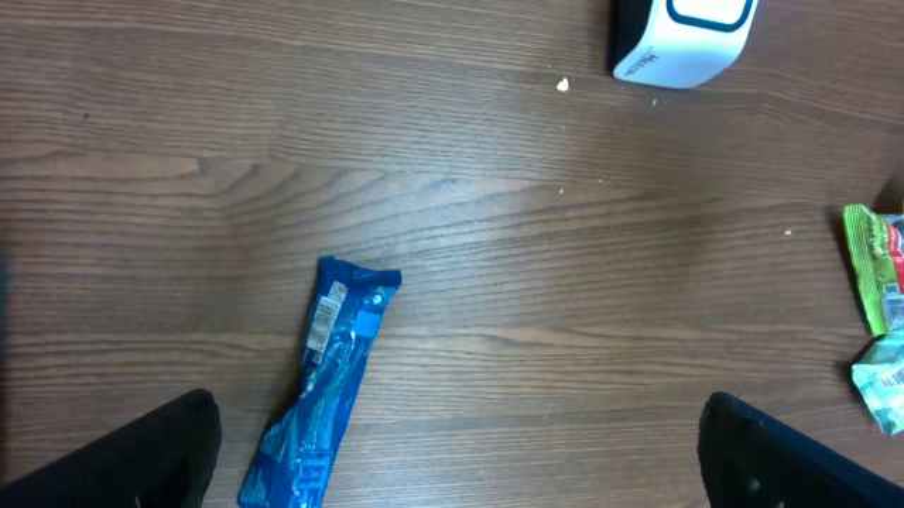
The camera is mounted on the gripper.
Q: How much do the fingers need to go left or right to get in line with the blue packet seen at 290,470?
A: Left 11.1 centimetres.
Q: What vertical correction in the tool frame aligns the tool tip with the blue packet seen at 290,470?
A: Down 19.6 centimetres.
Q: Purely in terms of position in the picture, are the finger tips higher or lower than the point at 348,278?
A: Lower.
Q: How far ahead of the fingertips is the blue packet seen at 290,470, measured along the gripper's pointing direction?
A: 14.3 centimetres.
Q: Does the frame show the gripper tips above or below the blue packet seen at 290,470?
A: Above.
